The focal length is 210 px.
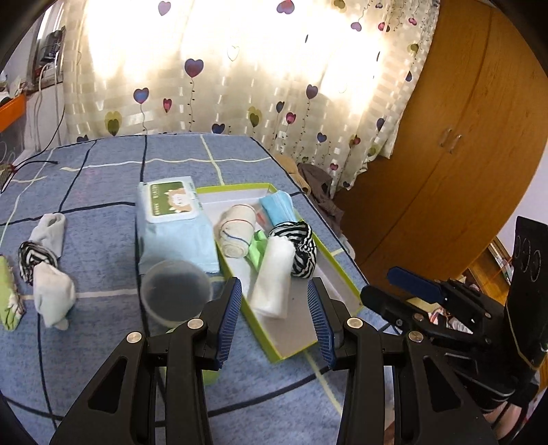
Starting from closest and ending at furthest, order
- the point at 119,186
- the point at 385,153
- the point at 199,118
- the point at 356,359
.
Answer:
the point at 356,359 < the point at 119,186 < the point at 199,118 < the point at 385,153

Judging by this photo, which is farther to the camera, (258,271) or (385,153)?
(385,153)

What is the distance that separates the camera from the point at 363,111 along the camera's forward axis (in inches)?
29.76

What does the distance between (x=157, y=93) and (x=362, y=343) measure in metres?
0.678

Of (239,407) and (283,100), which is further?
(283,100)

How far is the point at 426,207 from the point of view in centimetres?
74.6

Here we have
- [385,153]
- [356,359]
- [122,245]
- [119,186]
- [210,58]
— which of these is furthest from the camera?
[385,153]

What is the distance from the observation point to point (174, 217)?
0.216 metres

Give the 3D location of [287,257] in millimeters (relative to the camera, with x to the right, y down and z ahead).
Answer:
(19, 35, 267)

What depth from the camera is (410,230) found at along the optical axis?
0.831 meters

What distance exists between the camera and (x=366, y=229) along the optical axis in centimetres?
104.4

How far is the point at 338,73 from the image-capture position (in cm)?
64.5

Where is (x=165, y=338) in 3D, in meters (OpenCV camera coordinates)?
(-0.044, 0.045, 0.070)

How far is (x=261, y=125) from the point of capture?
68.9 centimetres

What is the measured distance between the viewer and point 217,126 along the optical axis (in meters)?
0.622

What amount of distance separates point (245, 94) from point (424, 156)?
786mm

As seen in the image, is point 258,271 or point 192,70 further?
point 192,70

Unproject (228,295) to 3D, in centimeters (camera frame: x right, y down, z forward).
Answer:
(-2.3, 3.4, 10.3)

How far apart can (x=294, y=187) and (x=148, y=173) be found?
1.041ft

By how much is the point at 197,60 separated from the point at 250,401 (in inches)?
30.27

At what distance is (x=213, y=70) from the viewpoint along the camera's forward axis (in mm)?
480

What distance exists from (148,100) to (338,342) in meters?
0.653

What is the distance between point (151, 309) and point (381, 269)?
3.594 ft
